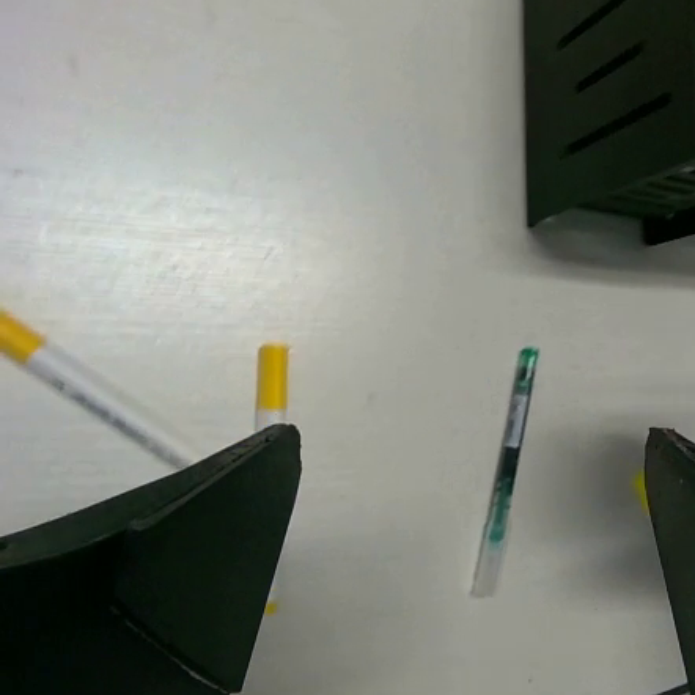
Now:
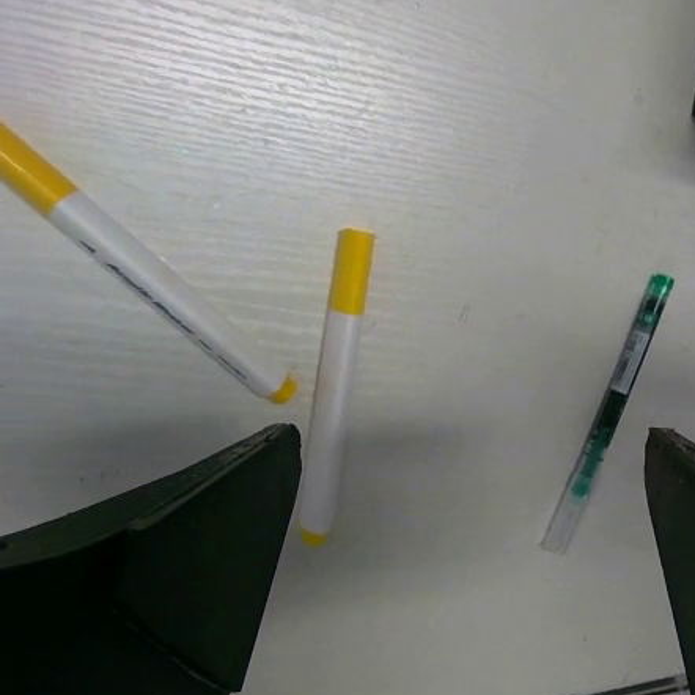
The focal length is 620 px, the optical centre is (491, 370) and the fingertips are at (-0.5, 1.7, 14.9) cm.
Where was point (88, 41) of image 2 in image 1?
[53, 233]
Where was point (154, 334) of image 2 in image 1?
[113, 449]
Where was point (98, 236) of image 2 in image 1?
[66, 373]
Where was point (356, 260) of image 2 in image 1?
[275, 366]
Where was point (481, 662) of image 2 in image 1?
out of view
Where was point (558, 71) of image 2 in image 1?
[415, 208]
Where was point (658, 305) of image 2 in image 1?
[529, 372]
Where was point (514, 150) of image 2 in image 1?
[391, 269]
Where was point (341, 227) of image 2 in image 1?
[260, 343]
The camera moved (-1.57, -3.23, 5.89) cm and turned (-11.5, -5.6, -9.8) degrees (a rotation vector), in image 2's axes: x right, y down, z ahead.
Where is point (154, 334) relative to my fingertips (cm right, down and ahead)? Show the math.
Same point in image 1: (113, 449)
Lens distortion: small
With the camera's turn undone = (113, 449) rotated by (11.5, 5.6, 9.8) degrees = (193, 266)
Parallax in y = 266 - 334 = -68 px
Pixels from centre = 266 - 370 = -104 px
Depth = (focal length · move down - pixels from centre · move ahead) / parallax = (620 · (-3.23) - (-104) · 5.89) / (-68) = (-2002.6 - (-612.56)) / (-68) = -1390.04 / (-68) = 20.4 cm
Right of the camera = (x - centre x) · depth / focal length = (154 - 491) · 20.4 / 620 = -11.1 cm
Down from the camera = (y - centre y) · depth / focal length = (334 - 370) · 20.4 / 620 = -1.2 cm
From the fingertips = (right, down, depth) - fingertips = (-11.1, -1.2, 20.4) - (-0.5, 1.7, 14.9) = (-10.6, -2.9, 5.5) cm
Between the fingers? no
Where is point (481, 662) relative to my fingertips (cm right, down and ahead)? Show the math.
Same point in image 1: out of view, so can't triangulate
Depth ≈ 29.9 cm
Right of the camera = (x - centre x) · depth / focal length = (481 - 491) · 29.9 / 620 = -0.5 cm
Down from the camera = (y - centre y) · depth / focal length = (662 - 370) · 29.9 / 620 = 14.1 cm
From the fingertips = (right, down, depth) - fingertips = (-0.5, 14.1, 29.9) - (-0.5, 1.7, 14.9) = (0.0, 12.4, 15.0) cm
Between the fingers? no
